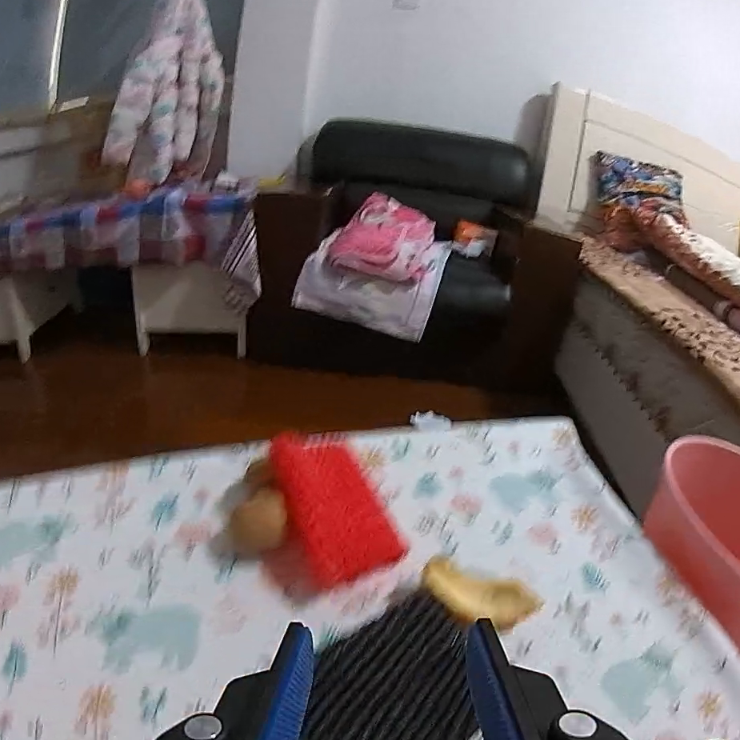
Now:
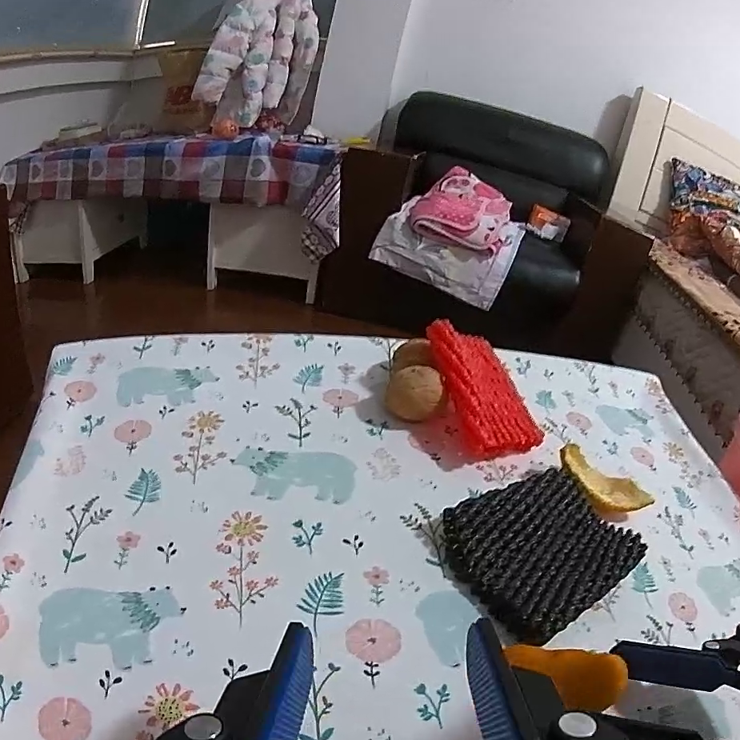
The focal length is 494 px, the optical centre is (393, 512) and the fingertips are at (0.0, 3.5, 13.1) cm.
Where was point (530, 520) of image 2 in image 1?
[379, 667]
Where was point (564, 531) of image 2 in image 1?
[420, 674]
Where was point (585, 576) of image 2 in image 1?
[438, 729]
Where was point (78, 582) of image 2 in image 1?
out of view
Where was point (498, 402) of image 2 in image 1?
[351, 518]
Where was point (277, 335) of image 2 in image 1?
[133, 465]
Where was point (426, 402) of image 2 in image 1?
[267, 537]
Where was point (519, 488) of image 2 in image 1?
[367, 631]
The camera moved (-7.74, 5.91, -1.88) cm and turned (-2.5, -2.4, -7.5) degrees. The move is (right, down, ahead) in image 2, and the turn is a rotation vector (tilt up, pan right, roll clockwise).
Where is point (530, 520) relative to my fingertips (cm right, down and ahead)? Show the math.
In image 1: (379, 667)
Lens distortion: small
With the camera's turn undone = (379, 667) rotated by (2.5, 2.4, 7.5) degrees = (381, 642)
Shift in x = 381 - 530 = -149 px
Pixels from centre = 381 - 393 = -12 px
Depth = (focal length * move right - pixels from centre * move ahead) / shift = (494 * (-7.74) - (-12) * (-1.88)) / (-149) = (-3823.56 - 22.56) / (-149) = -3846.12 / (-149) = 25.8 cm
Right of the camera: about 7.4 cm
Down from the camera: about 0.5 cm
Offset = (right, down, depth) - fingertips = (7.4, 0.5, 25.8) - (0.0, 3.5, 13.1) = (7.4, -3.0, 12.7) cm
Would closing now pinch that exact spot? no
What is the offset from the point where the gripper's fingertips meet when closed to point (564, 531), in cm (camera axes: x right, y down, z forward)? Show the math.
In image 1: (420, 674)
Lens distortion: small
With the camera's turn undone = (420, 674) rotated by (2.5, 2.4, 7.5) degrees = (420, 654)
Shift in x = 420 - 564 = -144 px
Pixels from centre = 420 - 393 = 27 px
Depth = (focal length * move right - pixels from centre * move ahead) / shift = (494 * (-7.74) - 27 * (-1.88)) / (-144) = (-3823.56 - (-50.76)) / (-144) = -3772.8 / (-144) = 26.2 cm
Right of the camera: about 9.5 cm
Down from the camera: about 1.1 cm
Offset = (right, down, depth) - fingertips = (9.5, 1.1, 26.2) - (0.0, 3.5, 13.1) = (9.5, -2.4, 13.1) cm
Would closing now pinch that exact spot? no
